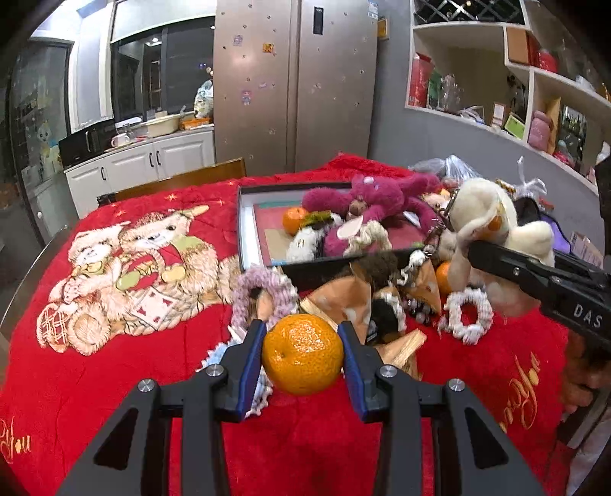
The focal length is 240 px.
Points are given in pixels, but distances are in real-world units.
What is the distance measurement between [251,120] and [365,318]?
3.947 ft

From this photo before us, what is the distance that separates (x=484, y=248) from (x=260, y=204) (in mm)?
334

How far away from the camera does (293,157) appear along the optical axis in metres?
1.22

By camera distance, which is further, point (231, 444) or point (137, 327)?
point (137, 327)

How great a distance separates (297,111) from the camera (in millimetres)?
1053

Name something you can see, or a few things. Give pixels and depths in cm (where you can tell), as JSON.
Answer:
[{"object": "open box", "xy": [244, 229]}, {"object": "mandarin", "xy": [303, 353], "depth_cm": 9.1}, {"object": "metal chain", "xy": [439, 229]}, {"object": "pink plush bear", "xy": [378, 198], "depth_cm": 30.7}, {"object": "red blanket", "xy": [115, 382]}]

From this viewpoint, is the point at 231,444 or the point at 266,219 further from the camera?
the point at 266,219

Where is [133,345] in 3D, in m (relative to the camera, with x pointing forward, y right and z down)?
(0.170, -0.158, 0.079)

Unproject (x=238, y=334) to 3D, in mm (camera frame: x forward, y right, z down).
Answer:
(175, -50, 57)

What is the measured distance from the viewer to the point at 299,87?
38.08 inches

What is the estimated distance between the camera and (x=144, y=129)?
1277 millimetres

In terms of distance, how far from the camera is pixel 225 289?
0.24 metres

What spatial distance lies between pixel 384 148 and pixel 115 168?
183.7 centimetres

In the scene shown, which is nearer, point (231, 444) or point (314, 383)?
point (314, 383)

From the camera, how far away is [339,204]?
324mm

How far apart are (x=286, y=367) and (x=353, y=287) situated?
8.1cm

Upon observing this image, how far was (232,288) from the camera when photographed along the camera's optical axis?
0.24 m

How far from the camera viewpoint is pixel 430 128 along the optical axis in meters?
0.84
